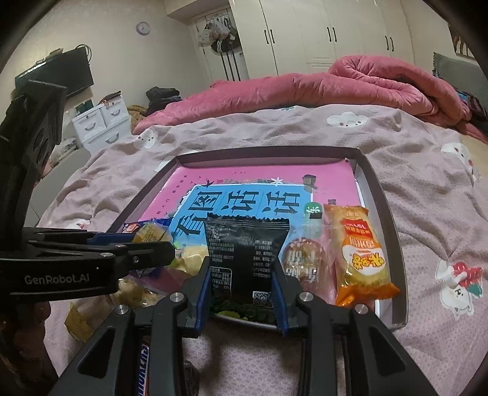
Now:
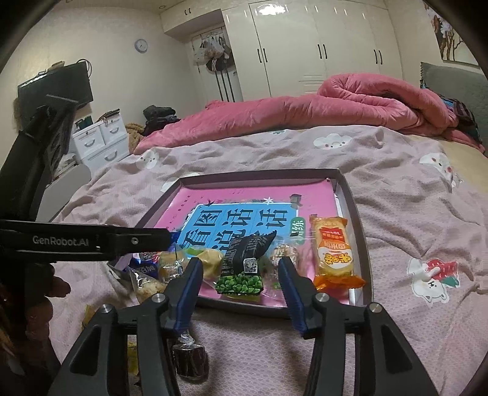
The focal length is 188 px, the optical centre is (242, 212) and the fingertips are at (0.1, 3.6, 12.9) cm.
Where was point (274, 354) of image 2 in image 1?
[278, 378]
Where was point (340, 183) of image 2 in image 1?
[361, 165]
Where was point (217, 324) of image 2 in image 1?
[213, 338]
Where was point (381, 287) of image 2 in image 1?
[410, 295]
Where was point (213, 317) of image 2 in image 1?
[207, 329]
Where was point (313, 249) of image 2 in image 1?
[332, 245]
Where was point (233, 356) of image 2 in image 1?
[228, 376]
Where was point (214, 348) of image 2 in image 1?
[206, 365]
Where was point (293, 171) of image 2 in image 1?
[306, 148]
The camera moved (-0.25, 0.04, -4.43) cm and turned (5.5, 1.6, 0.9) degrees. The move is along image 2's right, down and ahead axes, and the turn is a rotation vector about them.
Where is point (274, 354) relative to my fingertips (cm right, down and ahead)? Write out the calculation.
Same point in image 1: (278, 378)
Lens distortion: too large to triangulate
Depth by eye ≈ 11.9 cm
Right of the camera ≈ 2.6 cm
Down from the camera ≈ 11.5 cm
Offset = (right, down, depth) − fingertips = (2.6, 11.5, 11.9) − (0.1, 3.6, 12.9) = (2.5, 7.9, -1.0) cm
If I closed now, would that point be between the fingertips? no
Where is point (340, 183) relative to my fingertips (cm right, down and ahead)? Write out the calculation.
Same point in image 1: (361, 165)
Lens distortion: too large to triangulate
Depth by eye ≈ 25.2 cm
Right of the camera ≈ 14.9 cm
Down from the camera ≈ -4.4 cm
Offset = (right, down, depth) − fingertips = (14.9, -4.4, 25.2) − (0.1, 3.6, 12.9) = (14.8, -8.0, 12.3) cm
If I closed now, would that point be between the fingertips? no
